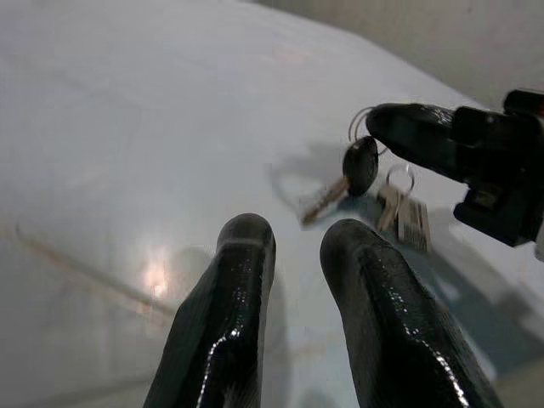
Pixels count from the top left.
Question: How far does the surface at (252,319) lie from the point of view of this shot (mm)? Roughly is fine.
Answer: 62mm

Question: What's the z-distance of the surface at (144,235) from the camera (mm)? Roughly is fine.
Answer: 132mm

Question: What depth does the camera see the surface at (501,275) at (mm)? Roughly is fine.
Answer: 194mm

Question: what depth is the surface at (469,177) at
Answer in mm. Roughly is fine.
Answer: 158mm

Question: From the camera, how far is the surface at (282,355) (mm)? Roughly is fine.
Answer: 111mm

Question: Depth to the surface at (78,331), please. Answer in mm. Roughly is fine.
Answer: 98mm

